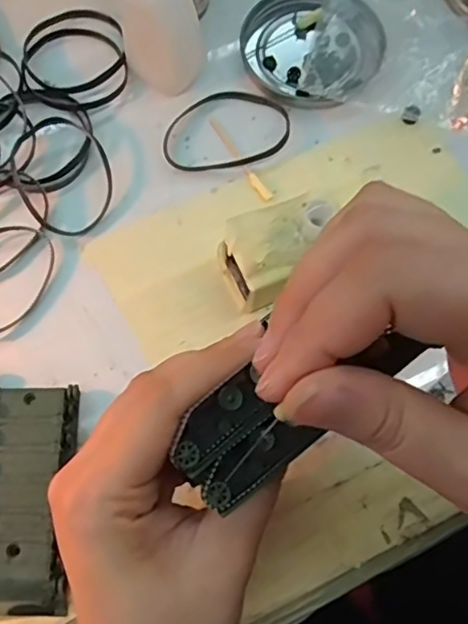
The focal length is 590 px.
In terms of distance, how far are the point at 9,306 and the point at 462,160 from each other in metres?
0.250

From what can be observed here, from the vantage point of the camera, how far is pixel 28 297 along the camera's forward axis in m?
0.293

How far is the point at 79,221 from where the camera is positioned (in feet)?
0.997

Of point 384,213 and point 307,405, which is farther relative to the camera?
point 384,213

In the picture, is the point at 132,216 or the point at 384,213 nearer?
the point at 384,213

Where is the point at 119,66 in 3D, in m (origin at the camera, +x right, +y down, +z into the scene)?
(-0.067, -0.142, 0.337)

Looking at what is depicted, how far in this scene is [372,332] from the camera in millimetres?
144

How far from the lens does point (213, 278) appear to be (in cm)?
29.7

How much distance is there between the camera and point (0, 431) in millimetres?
257

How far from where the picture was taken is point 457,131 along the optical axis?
32.9cm

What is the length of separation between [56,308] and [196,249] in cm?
7.8

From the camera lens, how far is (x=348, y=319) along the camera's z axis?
144 mm

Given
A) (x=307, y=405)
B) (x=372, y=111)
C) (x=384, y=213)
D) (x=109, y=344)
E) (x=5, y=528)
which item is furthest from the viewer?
(x=372, y=111)

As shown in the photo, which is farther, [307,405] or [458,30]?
[458,30]

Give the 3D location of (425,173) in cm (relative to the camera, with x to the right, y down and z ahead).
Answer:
(10.1, -7.4, 32.8)

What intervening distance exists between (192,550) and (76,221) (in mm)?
184

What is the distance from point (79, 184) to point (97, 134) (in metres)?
0.033

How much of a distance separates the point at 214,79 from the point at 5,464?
0.236 metres

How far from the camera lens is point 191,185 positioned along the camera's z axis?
12.50 inches

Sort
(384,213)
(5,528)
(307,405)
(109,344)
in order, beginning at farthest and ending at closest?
(109,344) → (5,528) → (384,213) → (307,405)

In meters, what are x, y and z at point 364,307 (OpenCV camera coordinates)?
(0.030, -0.001, 0.142)

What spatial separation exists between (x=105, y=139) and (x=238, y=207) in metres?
0.084

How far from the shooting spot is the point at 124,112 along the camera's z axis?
13.02 inches
